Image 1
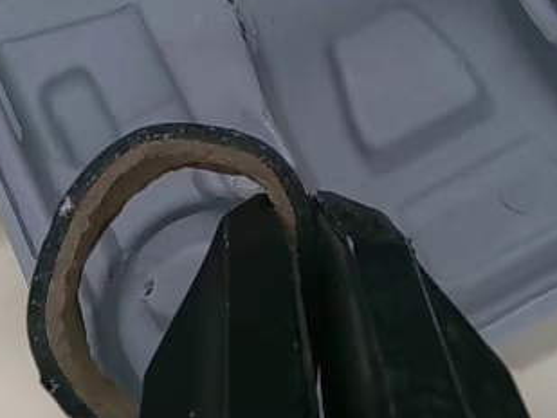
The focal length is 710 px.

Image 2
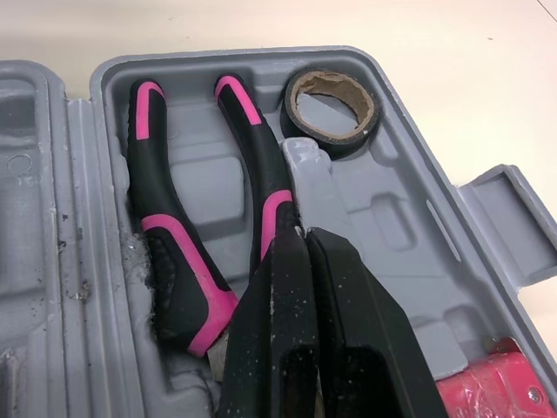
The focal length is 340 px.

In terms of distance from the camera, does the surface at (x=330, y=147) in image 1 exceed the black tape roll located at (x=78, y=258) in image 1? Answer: Yes
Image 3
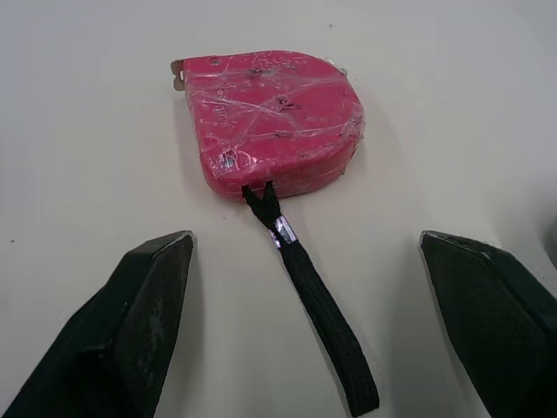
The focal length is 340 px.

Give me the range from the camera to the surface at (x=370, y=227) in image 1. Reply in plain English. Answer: Seen from the camera, the surface at (x=370, y=227) in image 1 lies at a depth of 8.3 centimeters.
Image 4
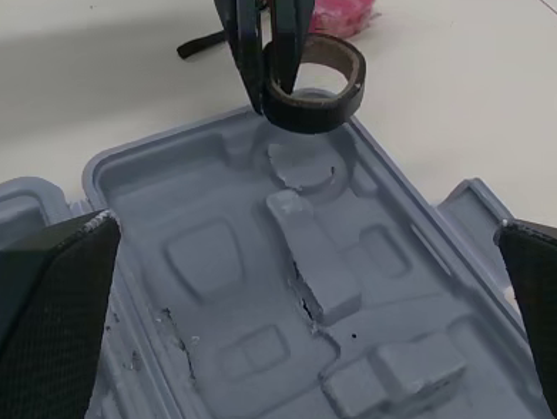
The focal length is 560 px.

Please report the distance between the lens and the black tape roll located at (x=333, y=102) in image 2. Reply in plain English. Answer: The camera is separated from the black tape roll located at (x=333, y=102) in image 2 by 15.0 centimeters.
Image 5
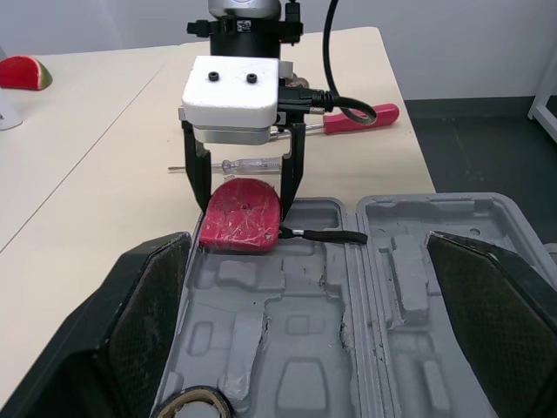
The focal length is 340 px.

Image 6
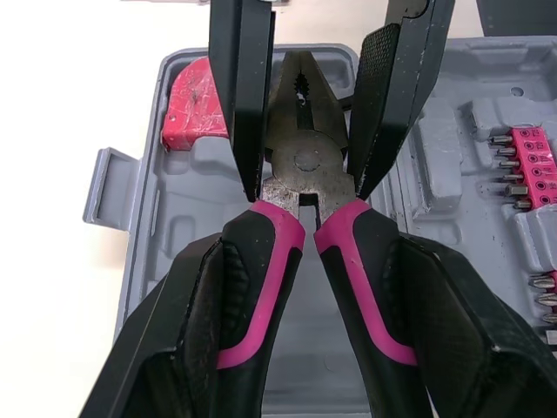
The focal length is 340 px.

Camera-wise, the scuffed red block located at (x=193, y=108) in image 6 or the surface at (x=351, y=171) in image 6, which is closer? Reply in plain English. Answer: Between the scuffed red block located at (x=193, y=108) in image 6 and the surface at (x=351, y=171) in image 6, the one more in the foreground is the surface at (x=351, y=171) in image 6.
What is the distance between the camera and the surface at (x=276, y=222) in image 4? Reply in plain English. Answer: The depth at the surface at (x=276, y=222) in image 4 is 22.0 centimeters.
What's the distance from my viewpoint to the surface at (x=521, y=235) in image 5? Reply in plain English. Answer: From the lens, the surface at (x=521, y=235) in image 5 is about 23.9 centimeters away.
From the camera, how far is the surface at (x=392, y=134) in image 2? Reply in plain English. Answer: The estimated depth of the surface at (x=392, y=134) in image 2 from the camera is 14.2 centimeters.
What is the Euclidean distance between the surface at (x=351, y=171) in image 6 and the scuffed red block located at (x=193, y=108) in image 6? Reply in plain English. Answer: The distance separating the surface at (x=351, y=171) in image 6 and the scuffed red block located at (x=193, y=108) in image 6 is roughly 12.6 centimeters.
